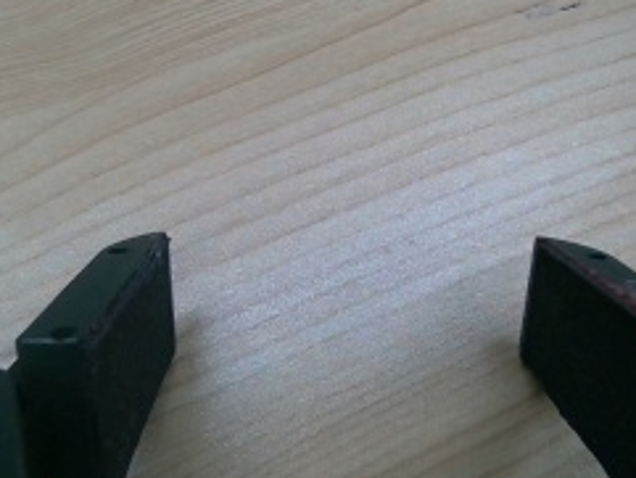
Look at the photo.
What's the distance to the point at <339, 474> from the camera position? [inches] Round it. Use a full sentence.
The depth of the point at <339, 474> is 4 in.
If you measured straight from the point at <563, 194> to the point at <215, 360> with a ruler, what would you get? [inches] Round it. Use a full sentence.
The Euclidean distance from the point at <563, 194> to the point at <215, 360> measures 3 in.
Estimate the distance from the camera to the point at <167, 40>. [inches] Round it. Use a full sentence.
The point at <167, 40> sits 6 in from the camera.
